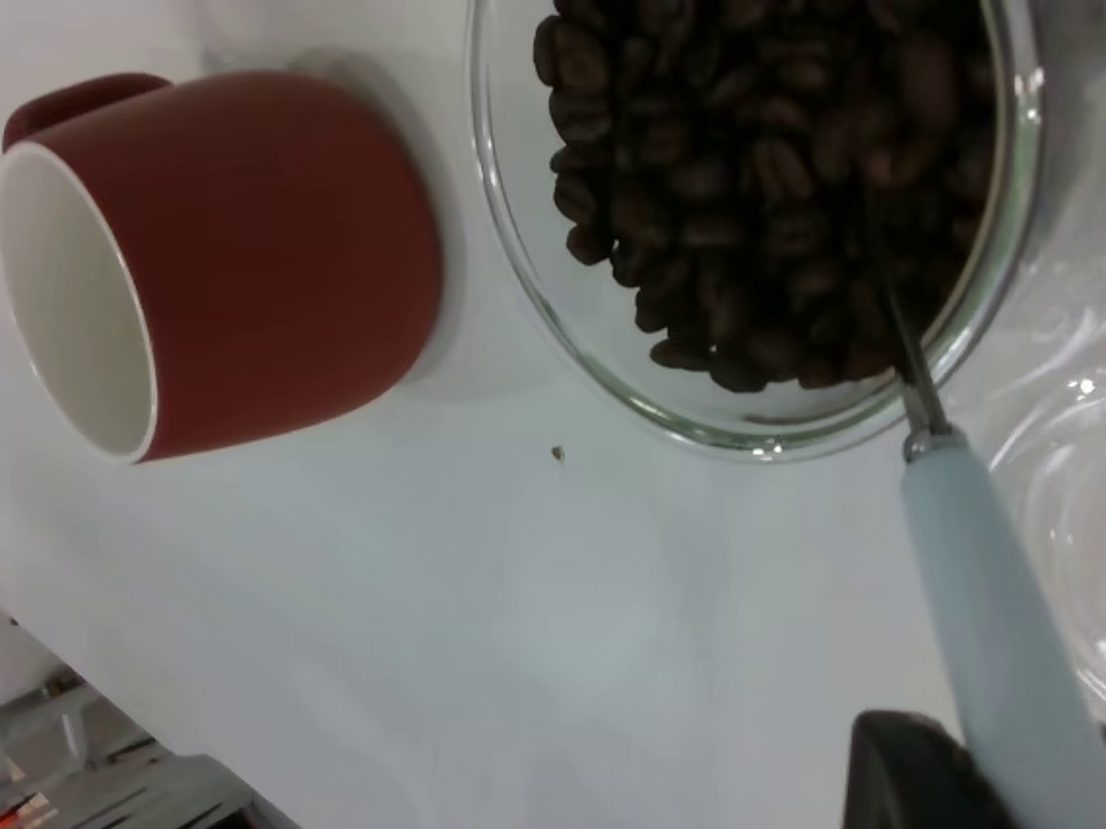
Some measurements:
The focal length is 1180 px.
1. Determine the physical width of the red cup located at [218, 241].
4.4in
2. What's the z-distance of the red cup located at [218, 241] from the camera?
10.5in
